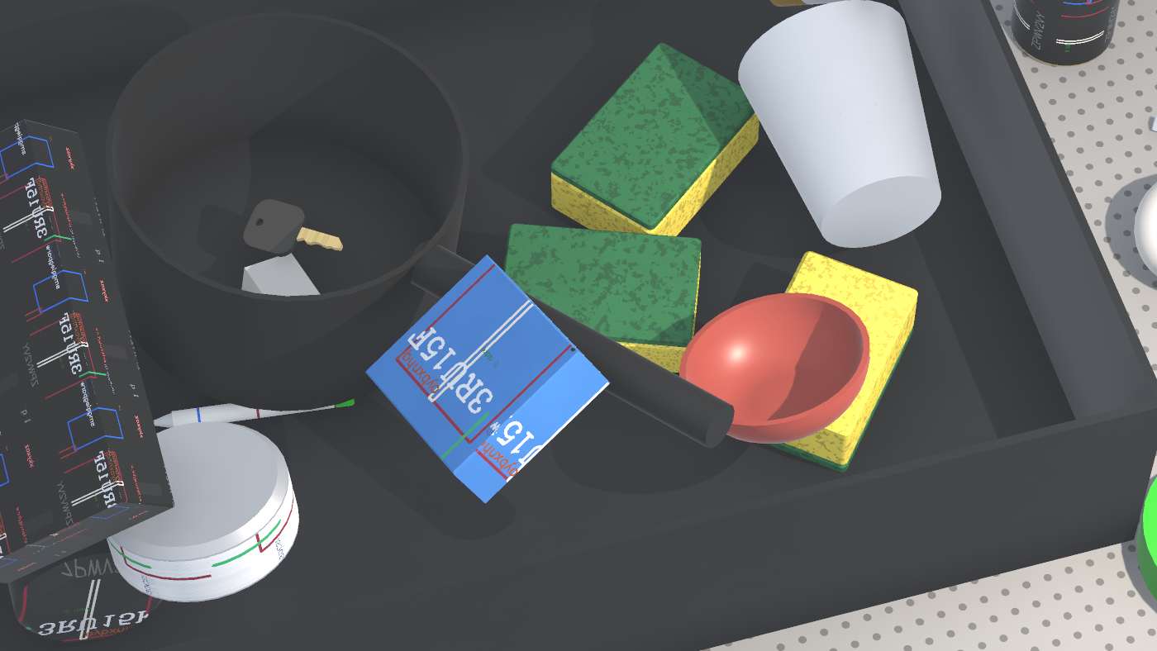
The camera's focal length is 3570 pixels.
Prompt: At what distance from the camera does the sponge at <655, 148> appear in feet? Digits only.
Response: 5.8

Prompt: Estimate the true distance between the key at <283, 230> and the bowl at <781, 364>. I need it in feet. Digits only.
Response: 0.8

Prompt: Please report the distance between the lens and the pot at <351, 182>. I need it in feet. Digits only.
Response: 5.8

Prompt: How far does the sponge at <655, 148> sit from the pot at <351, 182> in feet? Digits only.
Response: 0.5

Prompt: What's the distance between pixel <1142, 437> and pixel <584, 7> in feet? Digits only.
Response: 1.4

